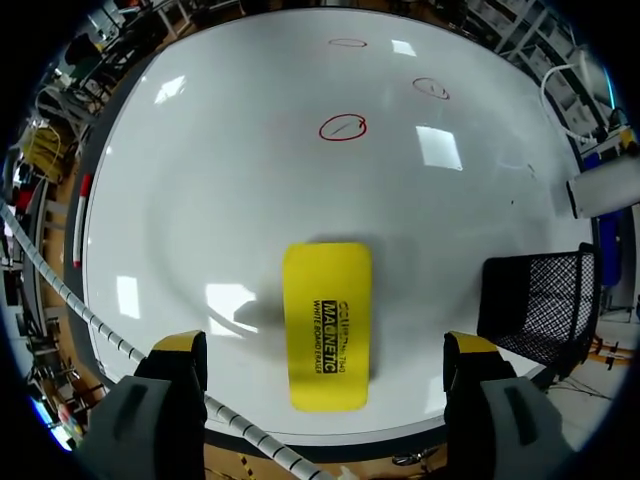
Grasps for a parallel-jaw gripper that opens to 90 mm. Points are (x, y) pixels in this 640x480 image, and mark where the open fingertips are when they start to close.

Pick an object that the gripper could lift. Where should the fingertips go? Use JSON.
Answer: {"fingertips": [[274, 327], [379, 326]]}

